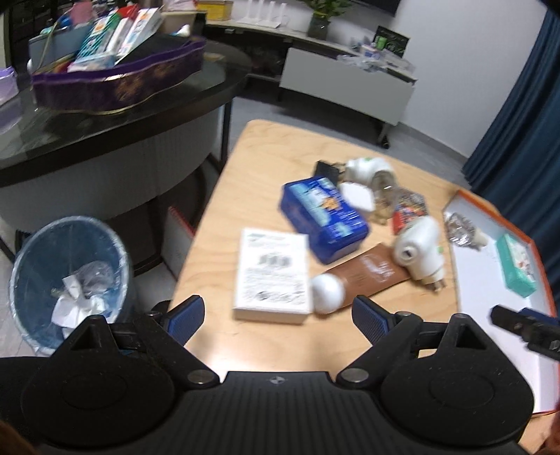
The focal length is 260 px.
Query: Give the range difference of the purple basket at x=119, y=81 relative to pixel x=430, y=342. [metres]
Result: 0.13 m.
Query: Which is farther from the spot the photo was taken from, the brown tube at x=364, y=277 or pixel x=188, y=73?
Result: Pixel x=188, y=73.
Query: Depth of the blue tin at x=324, y=218 minus depth of the white box at x=272, y=274 in metres?
Result: 0.04 m.
Query: Is pixel x=235, y=254 further away from the camera than the blue waste bin at x=72, y=277?
Result: No.
Query: What is the depth value of pixel x=418, y=302 in metres?
Result: 0.25 m.
Query: Say the depth of pixel x=84, y=209. [metres]
Result: 0.34 m.
Query: Need depth of pixel x=331, y=82 from the camera. [metres]
Result: 1.02 m.
Query: Need depth of pixel x=450, y=140 from the camera. [metres]
Result: 1.48 m.
